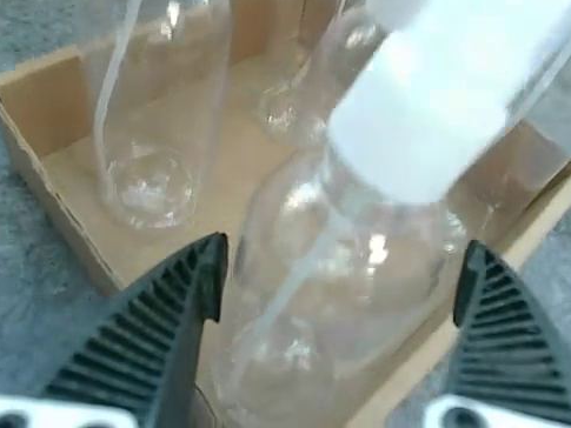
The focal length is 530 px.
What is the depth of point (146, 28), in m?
0.136
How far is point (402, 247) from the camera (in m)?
0.095
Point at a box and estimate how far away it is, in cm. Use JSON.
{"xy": [39, 99], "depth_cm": 18.7}
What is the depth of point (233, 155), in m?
0.222
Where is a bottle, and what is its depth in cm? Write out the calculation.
Location: (154, 74)
Edge pixels: (80, 49), (228, 49)
Size in the image = 228 − 80 = 148 px
True size ≈ 4.0 cm
Depth = focal length × true size ÷ size in the image = 530 × 4.0 ÷ 148 = 14.3 cm
